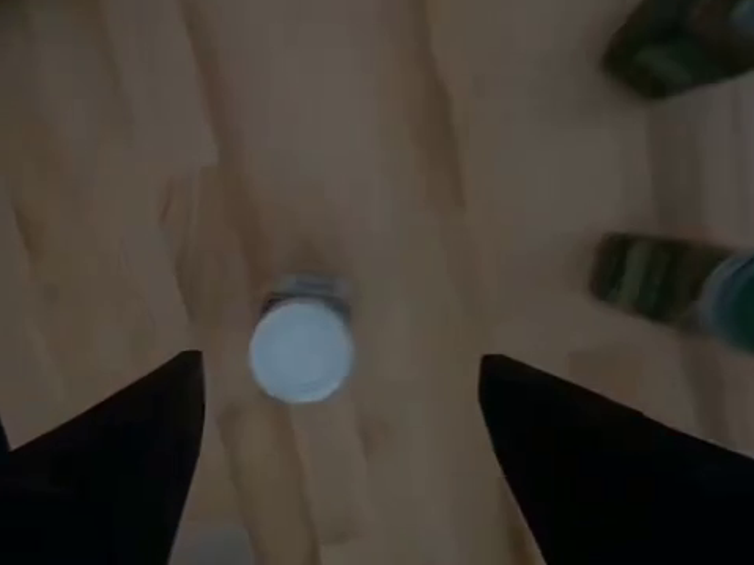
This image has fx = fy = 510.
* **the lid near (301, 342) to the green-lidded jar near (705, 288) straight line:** 0.18 m
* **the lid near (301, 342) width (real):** 0.04 m
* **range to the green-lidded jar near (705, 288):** 0.22 m
